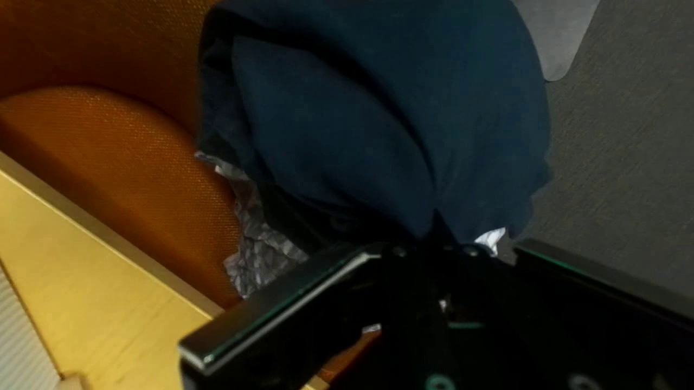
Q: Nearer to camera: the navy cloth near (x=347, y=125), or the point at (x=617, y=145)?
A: Going with the navy cloth near (x=347, y=125).
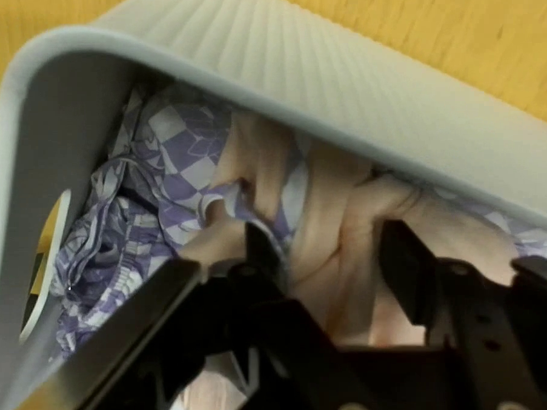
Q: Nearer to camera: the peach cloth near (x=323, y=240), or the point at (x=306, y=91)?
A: Going with the point at (x=306, y=91).
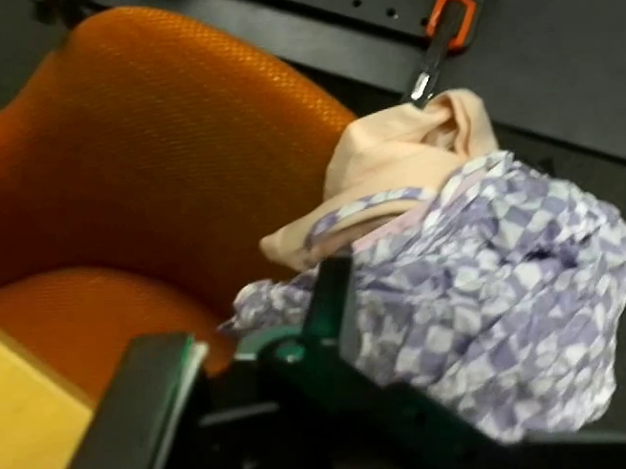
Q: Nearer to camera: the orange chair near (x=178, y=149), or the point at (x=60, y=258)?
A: Going with the orange chair near (x=178, y=149).
